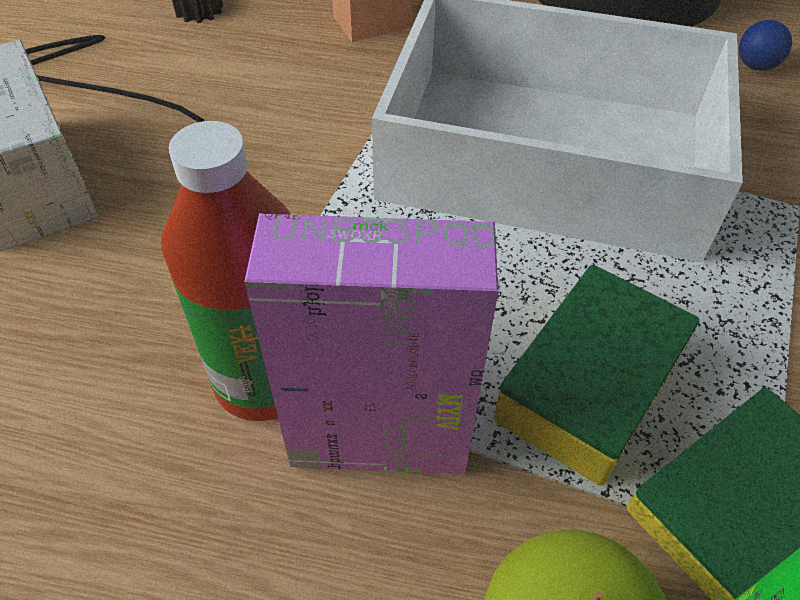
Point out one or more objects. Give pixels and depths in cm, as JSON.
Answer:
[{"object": "bin", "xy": [565, 102], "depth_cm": 60.4}]

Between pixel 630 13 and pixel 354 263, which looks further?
pixel 630 13

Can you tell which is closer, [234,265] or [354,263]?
[354,263]

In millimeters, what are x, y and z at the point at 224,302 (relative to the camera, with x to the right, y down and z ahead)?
(-80, 1, 338)

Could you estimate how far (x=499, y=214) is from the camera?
517mm

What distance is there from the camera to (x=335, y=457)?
1.300 feet

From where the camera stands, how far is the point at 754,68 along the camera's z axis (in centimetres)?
63.2

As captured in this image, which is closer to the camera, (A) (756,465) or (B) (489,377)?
(A) (756,465)

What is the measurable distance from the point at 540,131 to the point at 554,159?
122 mm

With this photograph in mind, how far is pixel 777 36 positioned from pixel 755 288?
253 millimetres

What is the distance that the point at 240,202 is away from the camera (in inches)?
12.47

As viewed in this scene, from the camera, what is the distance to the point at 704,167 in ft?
1.72

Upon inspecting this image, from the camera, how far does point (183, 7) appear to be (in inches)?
26.29

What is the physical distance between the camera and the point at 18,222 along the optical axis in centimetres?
49.7

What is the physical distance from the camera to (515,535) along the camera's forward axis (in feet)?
1.27

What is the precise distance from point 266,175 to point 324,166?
44 millimetres

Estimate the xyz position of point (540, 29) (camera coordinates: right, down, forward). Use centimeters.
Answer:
(10.9, -20.9, 57.2)

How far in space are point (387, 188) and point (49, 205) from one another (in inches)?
9.04
